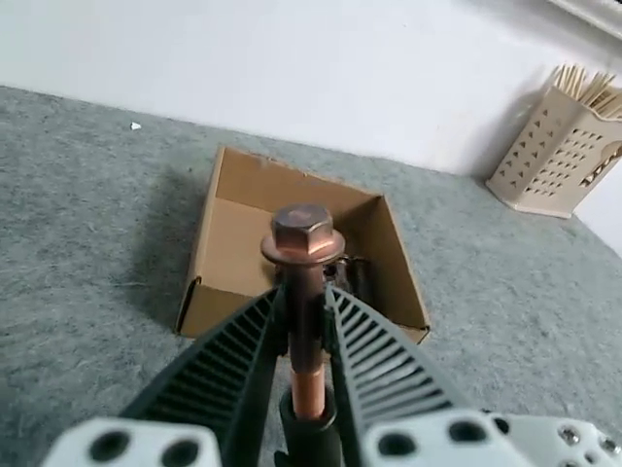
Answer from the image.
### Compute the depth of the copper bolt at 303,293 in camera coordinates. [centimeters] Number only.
11.6

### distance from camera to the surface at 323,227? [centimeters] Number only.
11.1

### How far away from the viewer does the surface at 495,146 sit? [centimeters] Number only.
65.0

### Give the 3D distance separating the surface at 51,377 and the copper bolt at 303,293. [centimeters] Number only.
17.1

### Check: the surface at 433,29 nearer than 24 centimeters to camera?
no

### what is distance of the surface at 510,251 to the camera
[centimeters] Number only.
52.8

